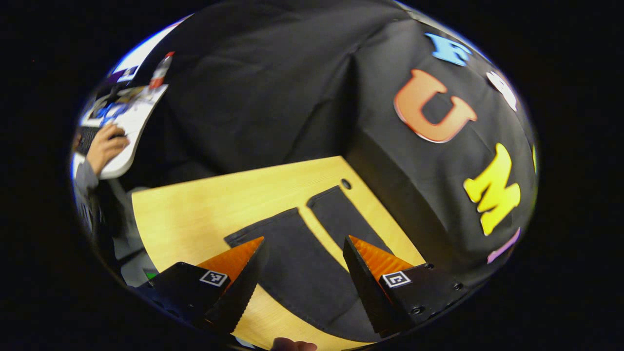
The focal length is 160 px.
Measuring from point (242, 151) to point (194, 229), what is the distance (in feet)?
2.04

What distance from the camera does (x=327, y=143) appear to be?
83.7 centimetres

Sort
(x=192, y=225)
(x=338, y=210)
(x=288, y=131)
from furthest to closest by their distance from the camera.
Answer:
(x=288, y=131) → (x=338, y=210) → (x=192, y=225)

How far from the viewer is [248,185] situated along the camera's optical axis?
1.120 feet

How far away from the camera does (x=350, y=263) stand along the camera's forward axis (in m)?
0.12

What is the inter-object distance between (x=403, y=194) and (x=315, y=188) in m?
0.39

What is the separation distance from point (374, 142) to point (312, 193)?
0.39m

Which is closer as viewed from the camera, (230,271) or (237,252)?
(230,271)

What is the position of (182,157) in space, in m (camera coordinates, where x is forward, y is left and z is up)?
(0.678, 0.756, 0.143)

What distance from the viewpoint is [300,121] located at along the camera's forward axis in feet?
2.40

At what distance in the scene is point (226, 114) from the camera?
0.57 m

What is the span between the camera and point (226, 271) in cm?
7.3

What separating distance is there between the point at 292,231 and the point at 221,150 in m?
0.64

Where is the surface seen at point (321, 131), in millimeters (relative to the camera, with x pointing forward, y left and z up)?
(807, -55, 287)

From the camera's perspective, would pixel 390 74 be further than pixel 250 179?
Yes

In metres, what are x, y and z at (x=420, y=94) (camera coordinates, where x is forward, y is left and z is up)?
(0.438, -0.457, 0.397)

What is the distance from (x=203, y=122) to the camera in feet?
1.81

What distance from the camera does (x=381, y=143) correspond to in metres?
0.62

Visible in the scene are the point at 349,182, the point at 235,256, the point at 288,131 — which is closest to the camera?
the point at 235,256

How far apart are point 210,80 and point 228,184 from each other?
493 millimetres

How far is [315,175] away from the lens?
0.50 metres

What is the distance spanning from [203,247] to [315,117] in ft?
2.53

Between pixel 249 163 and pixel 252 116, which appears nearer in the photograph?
pixel 252 116
